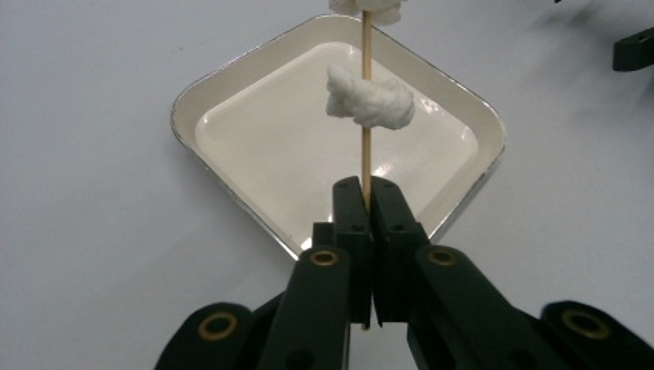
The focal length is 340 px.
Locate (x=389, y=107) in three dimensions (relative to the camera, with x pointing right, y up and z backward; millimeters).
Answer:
(16, 20, -87)

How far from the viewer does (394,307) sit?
0.075 metres

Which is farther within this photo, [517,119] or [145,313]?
[517,119]

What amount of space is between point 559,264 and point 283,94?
18.5 centimetres

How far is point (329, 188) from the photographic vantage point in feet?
0.600

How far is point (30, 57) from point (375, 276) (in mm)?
255

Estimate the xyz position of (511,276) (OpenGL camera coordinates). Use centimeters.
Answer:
(9.4, -4.7, -17.1)

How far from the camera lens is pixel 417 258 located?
0.225 feet

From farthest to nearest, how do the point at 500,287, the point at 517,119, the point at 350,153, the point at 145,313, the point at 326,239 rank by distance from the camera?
the point at 517,119, the point at 350,153, the point at 500,287, the point at 145,313, the point at 326,239

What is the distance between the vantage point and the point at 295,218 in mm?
172

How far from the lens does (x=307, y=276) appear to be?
0.065 metres

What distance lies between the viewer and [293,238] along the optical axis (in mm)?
166

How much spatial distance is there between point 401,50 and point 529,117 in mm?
100

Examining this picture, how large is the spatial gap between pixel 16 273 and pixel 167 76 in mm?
132

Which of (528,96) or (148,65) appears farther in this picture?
(528,96)

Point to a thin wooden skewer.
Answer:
[366,131]

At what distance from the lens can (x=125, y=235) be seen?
6.30 inches

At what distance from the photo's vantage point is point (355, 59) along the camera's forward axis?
23.6 cm
